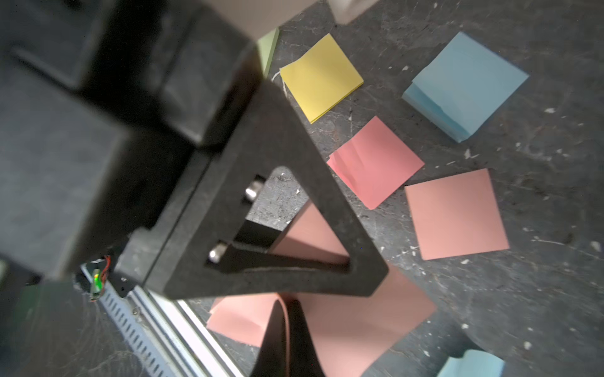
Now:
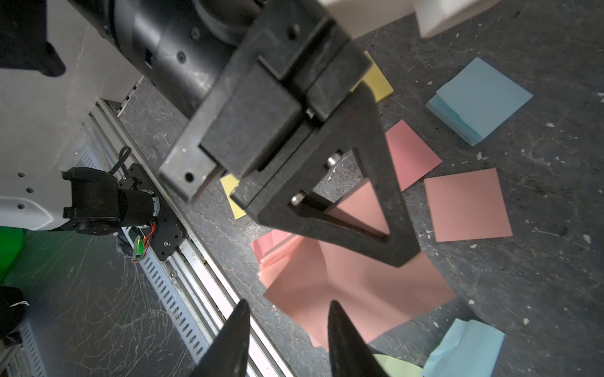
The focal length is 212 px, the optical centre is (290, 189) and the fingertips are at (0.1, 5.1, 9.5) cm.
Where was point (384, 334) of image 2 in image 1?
[369, 368]
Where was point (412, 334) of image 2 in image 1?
[400, 365]
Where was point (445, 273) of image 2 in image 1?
[433, 295]
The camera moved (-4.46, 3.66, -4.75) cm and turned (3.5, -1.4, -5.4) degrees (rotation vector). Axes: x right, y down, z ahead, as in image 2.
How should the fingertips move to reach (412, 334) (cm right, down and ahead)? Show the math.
Match in image 1: (400, 365)
Lens distortion: small
Without the rotation = (400, 365) rotated by (-3.5, 1.4, 5.4) degrees = (394, 401)
Shift in y = 401 − 334 = 67 px
Pixels from centre = 401 − 189 = 212 px
Depth = (focal length × move down − pixels from centre × move ahead) / shift = (212 × 3.66 − 212 × (-4.75)) / 67 = (775.92 − (-1007)) / 67 = 1782.92 / 67 = 26.6 cm
Right of the camera ≈ 15.3 cm
Down from the camera ≈ 17.1 cm
From the fingertips = (right, down, depth) − fingertips = (15.3, 17.1, 26.6) − (0.1, 5.1, 9.5) = (15.2, 12.0, 17.1) cm
If I closed now, would that point be between the fingertips? no
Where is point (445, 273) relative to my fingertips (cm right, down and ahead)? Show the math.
Match in image 1: (433, 295)
Lens distortion: small
Without the rotation = (433, 295) rotated by (-3.5, 1.4, 5.4) degrees = (434, 328)
Shift in y = 328 − 273 = 55 px
Pixels from centre = 328 − 189 = 139 px
Depth = (focal length × move down − pixels from centre × move ahead) / shift = (212 × 3.66 − 139 × (-4.75)) / 55 = (775.92 − (-660.25)) / 55 = 1436.17 / 55 = 26.1 cm
Right of the camera ≈ 19.1 cm
Down from the camera ≈ 9.8 cm
From the fingertips = (right, down, depth) − fingertips = (19.1, 9.8, 26.1) − (0.1, 5.1, 9.5) = (19.0, 4.7, 16.6) cm
If I closed now, would that point be between the fingertips? no
